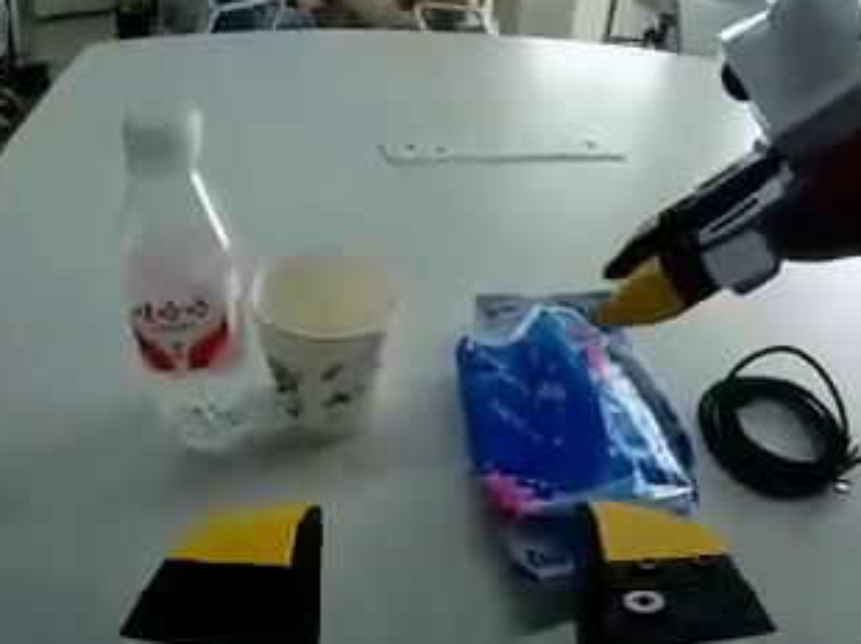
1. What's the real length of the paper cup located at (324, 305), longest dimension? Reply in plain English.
8.8 cm end to end.
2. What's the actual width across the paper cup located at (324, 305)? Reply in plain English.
That'd be about 6.1 cm.
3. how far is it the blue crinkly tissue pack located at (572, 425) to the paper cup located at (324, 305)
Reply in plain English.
Estimated: 14.3 cm.
